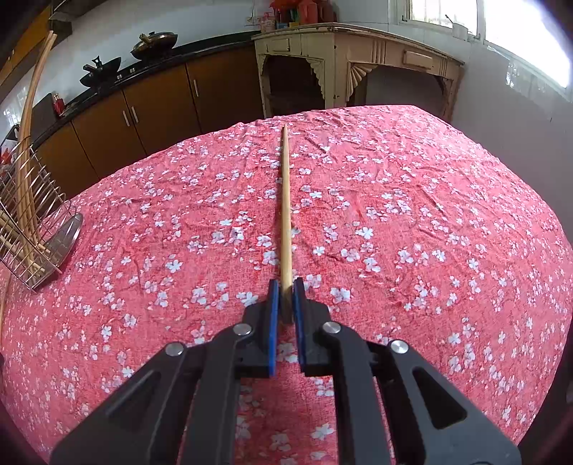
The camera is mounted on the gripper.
Query: Give me the depth of the tablecloth at 429,250. Roughly is fine.
Result: 6 inches
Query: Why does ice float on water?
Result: Ice floats because it is less dense than liquid water.
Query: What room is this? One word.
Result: Kitchen
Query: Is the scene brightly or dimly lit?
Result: brightly lit
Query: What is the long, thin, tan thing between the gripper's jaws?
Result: a thin wooden stick
